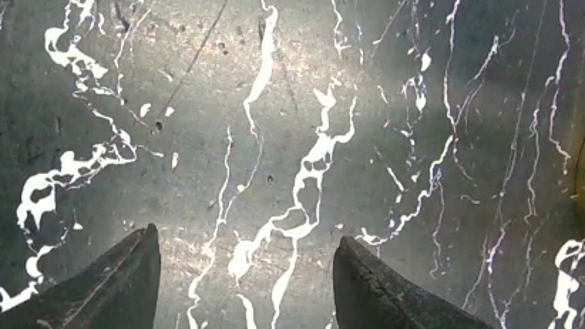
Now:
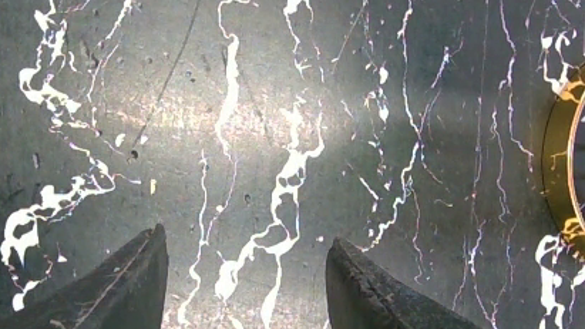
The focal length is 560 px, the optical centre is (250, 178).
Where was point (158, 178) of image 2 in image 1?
[181, 152]
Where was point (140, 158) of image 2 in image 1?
[164, 131]
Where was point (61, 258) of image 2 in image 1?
[77, 225]
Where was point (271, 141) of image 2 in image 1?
[300, 123]
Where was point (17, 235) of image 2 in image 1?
[34, 199]
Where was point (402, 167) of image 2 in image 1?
[432, 159]
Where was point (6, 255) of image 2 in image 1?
[22, 218]
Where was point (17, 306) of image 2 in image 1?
[30, 272]
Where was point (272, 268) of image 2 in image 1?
[288, 251]
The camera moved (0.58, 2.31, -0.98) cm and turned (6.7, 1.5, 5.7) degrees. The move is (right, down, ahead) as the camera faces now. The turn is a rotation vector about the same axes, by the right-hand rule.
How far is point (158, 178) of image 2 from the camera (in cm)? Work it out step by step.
Same point in image 1: (181, 152)
Lens distortion: small
Corrected for the turn = (181, 152) rotated by (-6.7, -1.5, -5.7) degrees = (167, 225)
Shift in y = 225 - 178 = 47 px
Pixels from centre = 225 - 178 = 47 px
Depth = (focal length × move down - pixels from centre × move ahead) / shift = (560 × 2.31 - 47 × (-0.98)) / 47 = (1293.6 - (-46.06)) / 47 = 1339.66 / 47 = 28.5 cm
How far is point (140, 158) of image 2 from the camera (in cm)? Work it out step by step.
Same point in image 1: (164, 131)
Lens distortion: small
Corrected for the turn = (164, 131) rotated by (-6.7, -1.5, -5.7) degrees = (148, 206)
Shift in y = 206 - 158 = 48 px
Pixels from centre = 206 - 178 = 28 px
Depth = (focal length × move down - pixels from centre × move ahead) / shift = (560 × 2.31 - 28 × (-0.98)) / 48 = (1293.6 - (-27.44)) / 48 = 1321.04 / 48 = 27.5 cm
